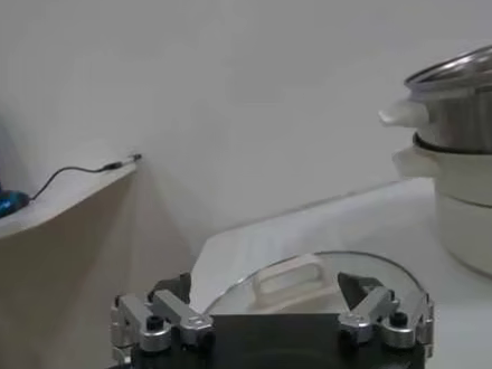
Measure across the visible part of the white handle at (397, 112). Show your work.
Actual span ≈ 5.1 cm
Edges: (380, 111), (427, 115)
Span in the image = √((427 − 380)² + (115 − 111)²) = 47 px
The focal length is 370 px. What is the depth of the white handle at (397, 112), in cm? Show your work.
Depth = focal length × actual span ÷ span in the image = 370 × 5.1 ÷ 47 = 40.1 cm
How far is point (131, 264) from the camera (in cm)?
86.8
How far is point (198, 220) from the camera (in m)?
0.820
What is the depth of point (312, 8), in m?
0.671
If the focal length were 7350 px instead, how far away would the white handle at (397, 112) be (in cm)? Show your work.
Depth = focal length × actual span ÷ span in the image = 7350 × 5.1 ÷ 47 = 797.6 cm
